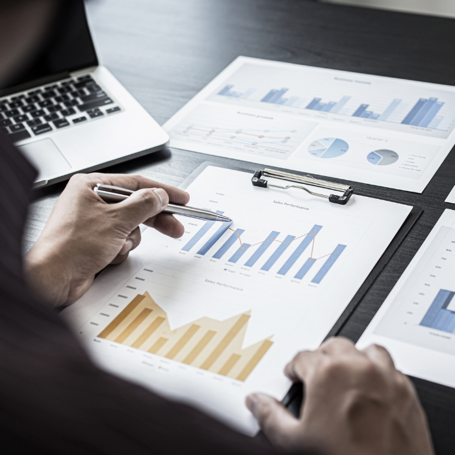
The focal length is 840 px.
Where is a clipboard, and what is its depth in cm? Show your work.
Pixel: (362, 290)
Edges: (298, 173), (346, 321)
Size in pixels = sqrt((346 - 298)**2 + (321 - 173)**2) = 156 px
Real size ~ 13.8 cm
Depth = focal length * real size / size in pixels = 840 * 13.8 / 156 = 74.3 cm
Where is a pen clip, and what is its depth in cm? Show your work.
Pixel: (113, 189)
Edges: (95, 186), (132, 192)
Size in pixels = sqrt((132 - 95)**2 + (192 - 186)**2) = 37 px
Real size ~ 3.6 cm
Depth = focal length * real size / size in pixels = 840 * 3.6 / 37 = 81.7 cm
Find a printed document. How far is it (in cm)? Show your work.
Pixel: (234, 291)
Edges: (96, 361), (408, 205)
Size in pixels = sqrt((408 - 96)**2 + (361 - 205)**2) = 349 px
Real size ~ 31.2 cm
Depth = focal length * real size / size in pixels = 840 * 31.2 / 349 = 75.1 cm
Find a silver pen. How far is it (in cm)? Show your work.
Pixel: (169, 208)
Edges: (93, 188), (231, 221)
Size in pixels = sqrt((231 - 93)**2 + (221 - 188)**2) = 142 px
Real size ~ 13.5 cm
Depth = focal length * real size / size in pixels = 840 * 13.5 / 142 = 79.9 cm
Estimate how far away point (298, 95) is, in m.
1.037
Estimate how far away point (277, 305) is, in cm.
73.8
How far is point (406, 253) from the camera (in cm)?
77.5
